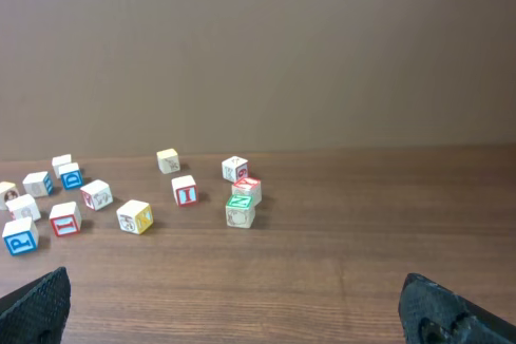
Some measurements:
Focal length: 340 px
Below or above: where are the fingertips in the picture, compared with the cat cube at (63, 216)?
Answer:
The fingertips appear below the cat cube at (63, 216) in the picture.
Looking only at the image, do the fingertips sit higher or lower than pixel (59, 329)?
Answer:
In the image, the fingertips appear higher than pixel (59, 329).
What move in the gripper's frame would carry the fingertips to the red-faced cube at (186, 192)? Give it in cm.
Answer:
The gripper should go 7.1 centimeters left, 16.4 centimeters down and 34.6 centimeters forward.
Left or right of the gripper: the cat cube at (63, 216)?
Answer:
Left!
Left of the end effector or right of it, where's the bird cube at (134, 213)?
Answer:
The answer is left.
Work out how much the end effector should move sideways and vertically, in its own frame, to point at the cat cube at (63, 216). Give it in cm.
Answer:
In the tool frame, pointing the fingers straight at the cat cube at (63, 216) calls for a shift of 21.8 centimeters left and 16.8 centimeters down.
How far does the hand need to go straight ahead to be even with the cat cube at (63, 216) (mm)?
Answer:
Approx. 290 millimeters.
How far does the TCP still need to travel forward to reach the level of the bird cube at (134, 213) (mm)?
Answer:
285 millimeters ahead.
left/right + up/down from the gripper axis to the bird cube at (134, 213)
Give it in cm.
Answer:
Aligning the claw with the bird cube at (134, 213) in the tool frame takes 12.6 centimeters left and 16.0 centimeters down.
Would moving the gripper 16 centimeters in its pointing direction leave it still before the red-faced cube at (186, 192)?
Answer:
yes
